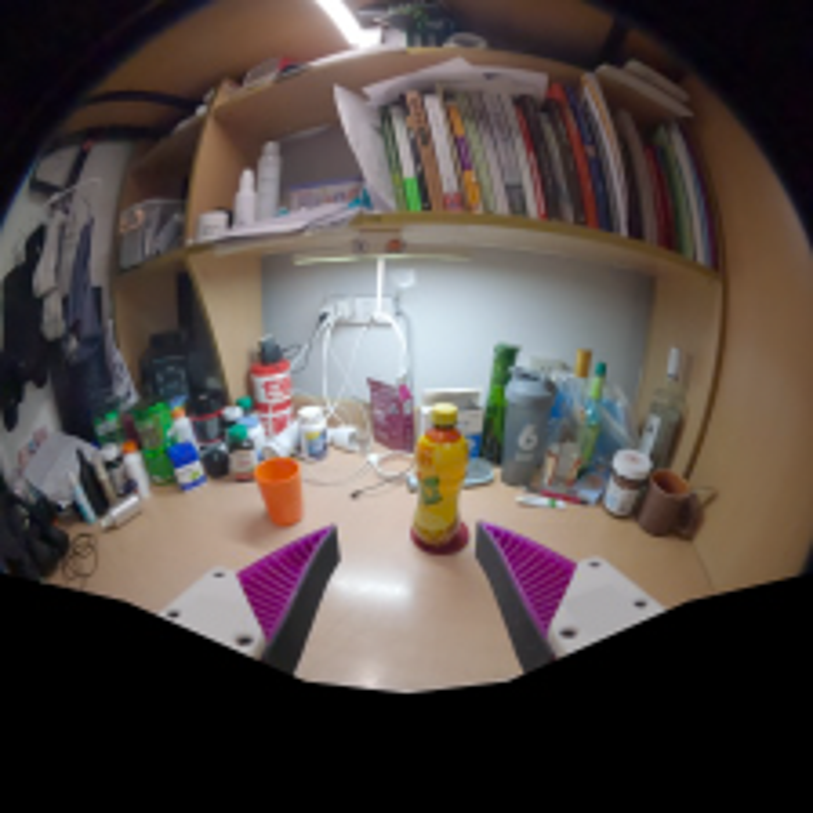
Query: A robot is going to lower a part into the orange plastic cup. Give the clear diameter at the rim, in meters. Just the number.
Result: 0.068
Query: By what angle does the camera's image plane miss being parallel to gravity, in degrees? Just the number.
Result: 21
